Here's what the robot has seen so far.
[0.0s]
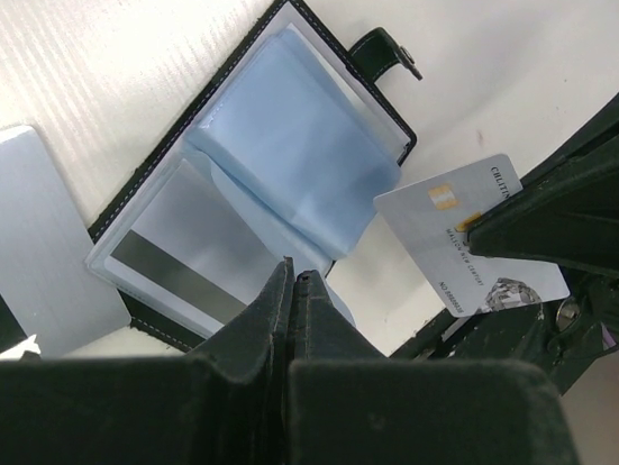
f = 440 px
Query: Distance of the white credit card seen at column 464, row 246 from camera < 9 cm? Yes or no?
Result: No.
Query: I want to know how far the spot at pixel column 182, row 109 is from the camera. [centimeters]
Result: 18.4 cm.
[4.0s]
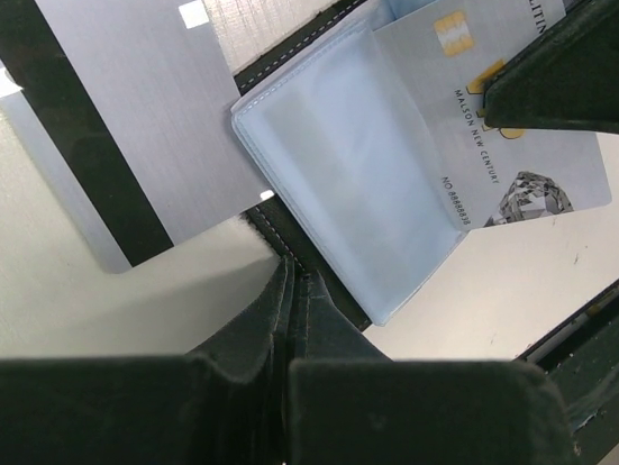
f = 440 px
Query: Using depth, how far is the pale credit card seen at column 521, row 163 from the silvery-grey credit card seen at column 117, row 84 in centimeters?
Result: 12.3 cm.
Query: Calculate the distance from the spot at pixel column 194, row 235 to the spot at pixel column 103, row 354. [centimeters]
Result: 4.6 cm.
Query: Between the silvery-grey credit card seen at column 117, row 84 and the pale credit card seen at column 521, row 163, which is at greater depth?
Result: The pale credit card.
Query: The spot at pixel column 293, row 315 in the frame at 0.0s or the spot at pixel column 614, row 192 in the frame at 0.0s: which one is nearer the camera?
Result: The spot at pixel column 293, row 315 in the frame at 0.0s.
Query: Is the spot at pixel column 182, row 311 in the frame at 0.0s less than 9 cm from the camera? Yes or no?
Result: No.
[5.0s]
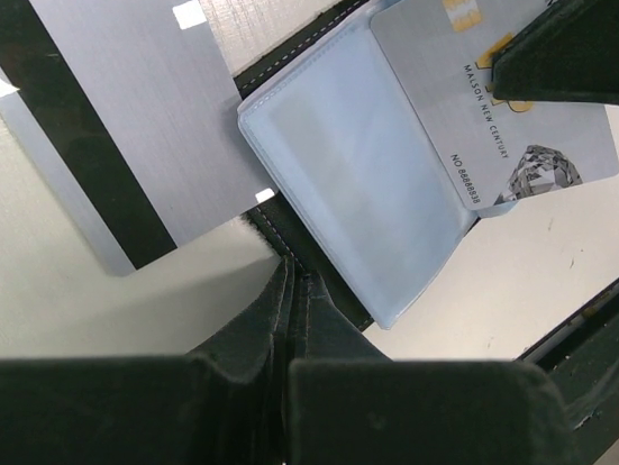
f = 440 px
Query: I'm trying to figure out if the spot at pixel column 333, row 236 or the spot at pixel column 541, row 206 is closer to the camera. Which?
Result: The spot at pixel column 333, row 236.
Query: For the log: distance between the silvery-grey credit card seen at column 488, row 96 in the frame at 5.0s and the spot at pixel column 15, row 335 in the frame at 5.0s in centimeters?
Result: 15.5 cm.
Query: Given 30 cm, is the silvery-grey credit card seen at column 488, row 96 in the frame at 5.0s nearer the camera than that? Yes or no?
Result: Yes.
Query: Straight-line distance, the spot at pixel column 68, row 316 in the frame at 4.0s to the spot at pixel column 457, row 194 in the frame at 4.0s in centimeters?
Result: 13.1 cm.
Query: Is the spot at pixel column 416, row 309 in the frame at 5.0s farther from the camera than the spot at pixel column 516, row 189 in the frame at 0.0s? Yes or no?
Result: Yes.
